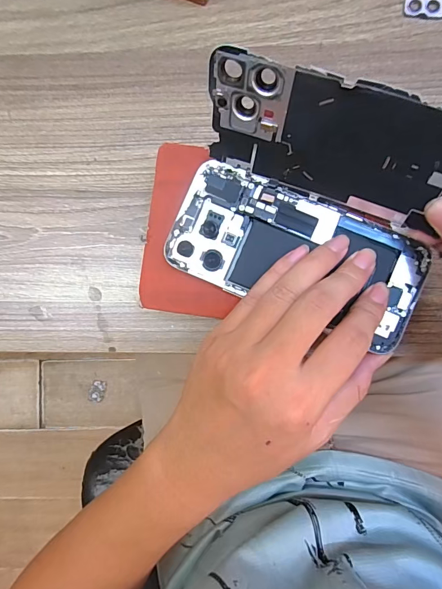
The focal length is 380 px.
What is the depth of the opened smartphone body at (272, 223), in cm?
24.6
